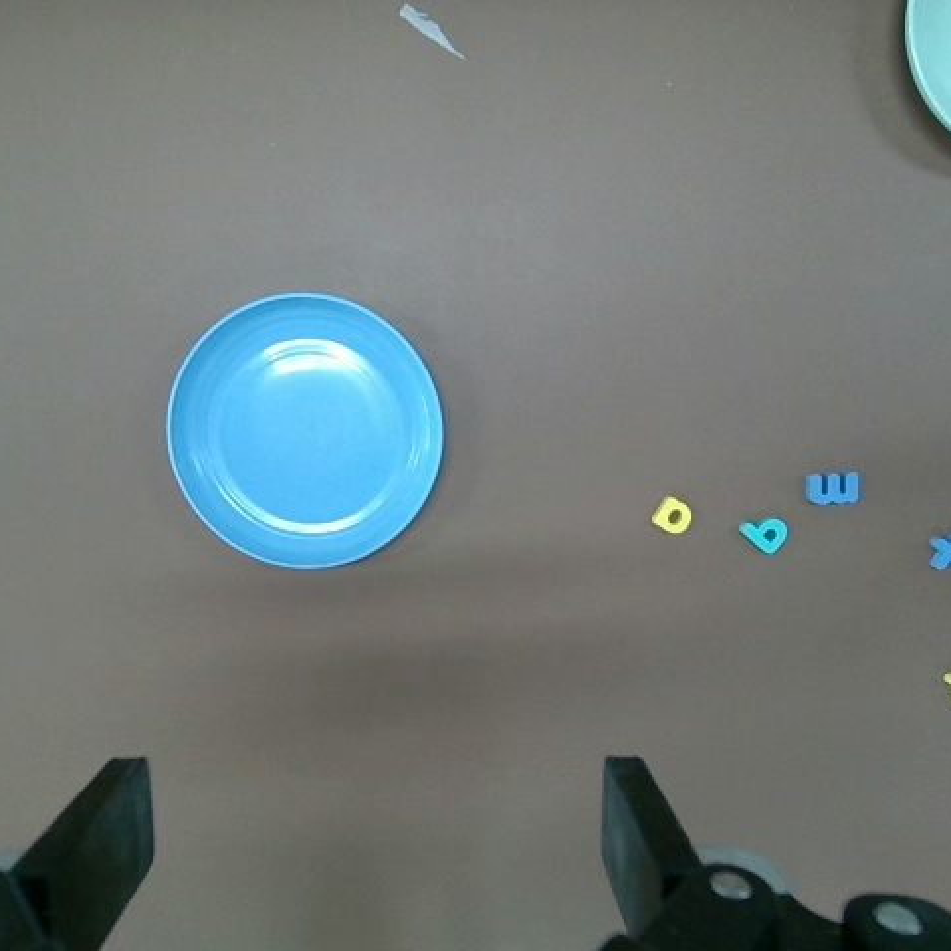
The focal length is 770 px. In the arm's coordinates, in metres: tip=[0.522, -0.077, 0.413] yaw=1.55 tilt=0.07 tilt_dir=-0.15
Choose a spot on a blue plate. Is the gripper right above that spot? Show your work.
Blue plate: at (306, 424)
Spot straight below the gripper: (419, 481)
Gap right in the image ≈ -0.084 m
Gap up in the image ≈ 0.042 m
Image right, in the arm's axes = (cos(yaw), sin(yaw)) = (cos(1.55), sin(1.55)) = (0.021, 1.000)
Image up, in the arm's axes = (-sin(yaw), cos(yaw)) = (-1.000, 0.021)
Move = gap right · image right + gap up · image up = -0.084 · (0.021, 1.000) + 0.042 · (-1.000, 0.021) = (-0.044, -0.083) m
New position = tip + move = (0.522, -0.077) + (-0.044, -0.083) = (0.478, -0.160) m
Distance to move = √((-0.044)² + (-0.083)²) = 0.094 m
Lined up (within 0.02 m)? 0.094 ≥ 0.02, so no
